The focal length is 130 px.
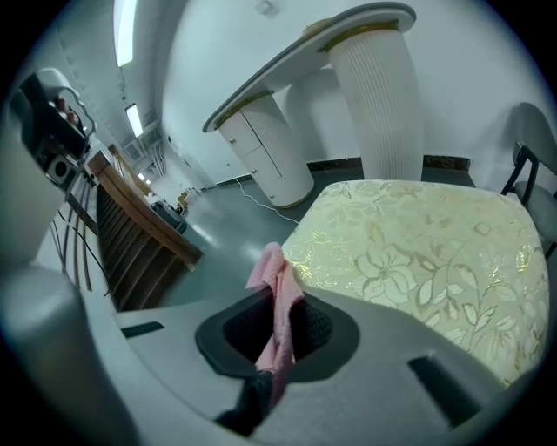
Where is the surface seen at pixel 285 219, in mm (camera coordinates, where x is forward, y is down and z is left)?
(935, 3, -41)

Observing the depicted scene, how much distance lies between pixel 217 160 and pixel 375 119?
238.0 centimetres

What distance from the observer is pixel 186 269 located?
1.115 m

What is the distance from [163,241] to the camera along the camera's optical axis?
2.932 ft

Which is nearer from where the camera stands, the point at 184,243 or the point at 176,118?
the point at 184,243

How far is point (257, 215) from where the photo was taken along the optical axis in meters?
1.154

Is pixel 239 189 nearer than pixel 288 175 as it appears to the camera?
No

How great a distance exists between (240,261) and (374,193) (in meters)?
0.874

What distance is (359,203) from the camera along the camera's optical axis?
15.5 cm

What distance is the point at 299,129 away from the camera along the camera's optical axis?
945mm

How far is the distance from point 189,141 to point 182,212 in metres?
2.067

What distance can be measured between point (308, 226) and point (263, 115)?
0.715m

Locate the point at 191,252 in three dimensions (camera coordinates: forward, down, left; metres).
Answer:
(1.074, 0.316, 0.821)

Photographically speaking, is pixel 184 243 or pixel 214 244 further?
pixel 214 244

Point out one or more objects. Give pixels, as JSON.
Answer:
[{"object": "pink cloth", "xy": [273, 273]}]

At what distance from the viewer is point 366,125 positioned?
1.162 feet

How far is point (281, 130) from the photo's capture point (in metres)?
0.682

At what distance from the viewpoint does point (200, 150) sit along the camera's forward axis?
211.2cm
